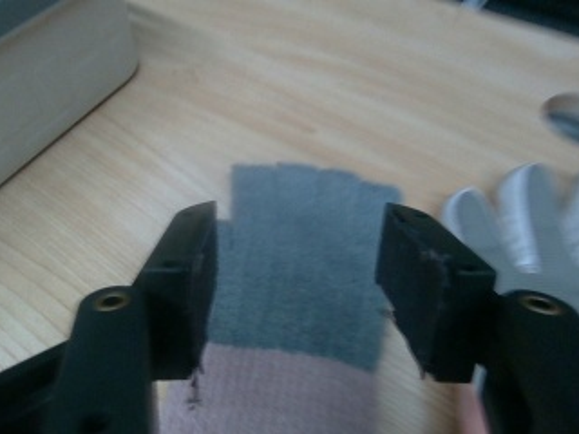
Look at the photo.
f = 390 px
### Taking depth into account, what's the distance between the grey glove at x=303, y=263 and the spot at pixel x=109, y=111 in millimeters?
approximately 166 millimetres

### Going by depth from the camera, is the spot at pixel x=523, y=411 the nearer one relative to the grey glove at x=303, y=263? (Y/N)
Y

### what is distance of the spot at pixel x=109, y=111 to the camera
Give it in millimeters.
approximately 249 millimetres

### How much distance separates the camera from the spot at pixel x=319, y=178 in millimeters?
approximately 217 millimetres

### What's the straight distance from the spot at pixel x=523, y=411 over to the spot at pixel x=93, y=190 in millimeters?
approximately 217 millimetres

